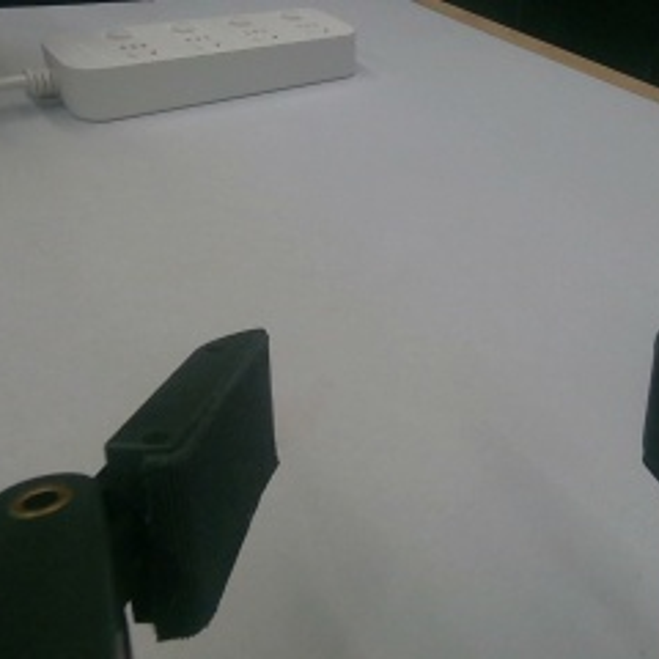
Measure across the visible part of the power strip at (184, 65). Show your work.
Real size ≈ 19.4 cm
Endpoints: (57, 80), (352, 46)
Size in pixels = √((352 - 57)² + (80 - 46)²) = 297 px
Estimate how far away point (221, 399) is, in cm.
7.9
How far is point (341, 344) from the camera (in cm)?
23.0
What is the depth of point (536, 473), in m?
0.194
